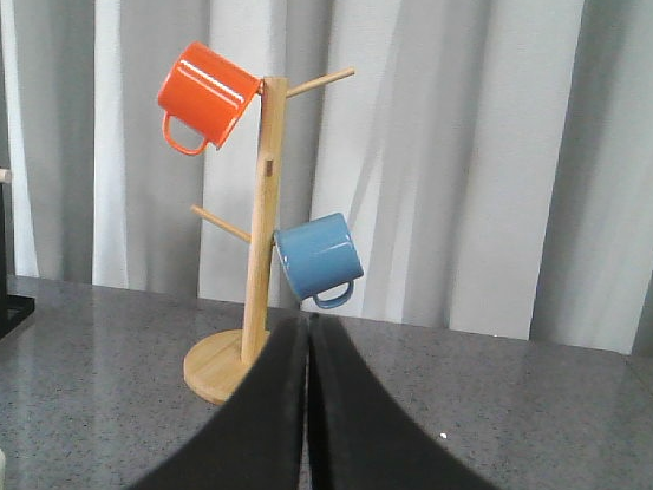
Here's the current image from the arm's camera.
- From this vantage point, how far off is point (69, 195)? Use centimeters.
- around 72.8 cm
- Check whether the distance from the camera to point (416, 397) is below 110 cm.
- yes
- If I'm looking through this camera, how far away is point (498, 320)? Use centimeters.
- around 71.4 cm
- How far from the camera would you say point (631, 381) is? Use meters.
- around 0.655 m
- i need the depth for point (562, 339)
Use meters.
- around 0.728 m
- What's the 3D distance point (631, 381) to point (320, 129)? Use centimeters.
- around 43.7 cm
